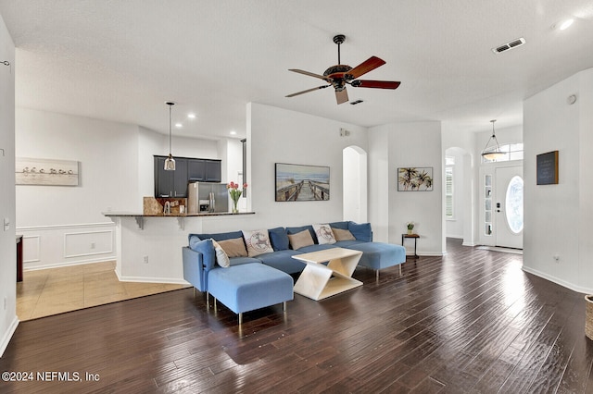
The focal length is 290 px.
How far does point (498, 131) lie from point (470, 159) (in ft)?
3.02

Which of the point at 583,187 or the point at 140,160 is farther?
the point at 140,160

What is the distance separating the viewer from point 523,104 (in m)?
5.21

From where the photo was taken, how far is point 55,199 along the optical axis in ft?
18.6

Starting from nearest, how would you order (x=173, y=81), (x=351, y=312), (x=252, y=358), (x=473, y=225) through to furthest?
(x=252, y=358), (x=351, y=312), (x=173, y=81), (x=473, y=225)

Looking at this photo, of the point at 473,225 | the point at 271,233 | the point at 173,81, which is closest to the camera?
the point at 173,81

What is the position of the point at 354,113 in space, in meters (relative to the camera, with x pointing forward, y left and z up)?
(5.86, -1.17, 1.69)

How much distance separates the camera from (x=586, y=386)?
82.7 inches

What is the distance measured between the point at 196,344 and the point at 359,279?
2884 millimetres

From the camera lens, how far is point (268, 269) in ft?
11.8

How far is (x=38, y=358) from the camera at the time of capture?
8.12ft

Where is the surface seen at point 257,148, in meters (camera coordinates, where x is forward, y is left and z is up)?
(5.16, 0.70, 0.86)

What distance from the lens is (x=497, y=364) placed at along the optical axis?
236 cm

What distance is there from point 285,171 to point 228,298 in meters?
2.89

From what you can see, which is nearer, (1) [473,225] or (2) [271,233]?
(2) [271,233]

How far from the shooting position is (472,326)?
10.1 ft

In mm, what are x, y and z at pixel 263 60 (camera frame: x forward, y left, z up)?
(3525, 399, 1657)

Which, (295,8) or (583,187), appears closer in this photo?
(295,8)

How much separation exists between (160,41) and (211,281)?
109 inches

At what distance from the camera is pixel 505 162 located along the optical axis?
7.32 metres

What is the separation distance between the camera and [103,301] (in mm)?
3803

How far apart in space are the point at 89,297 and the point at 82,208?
9.11 feet

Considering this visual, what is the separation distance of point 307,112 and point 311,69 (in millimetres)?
2002
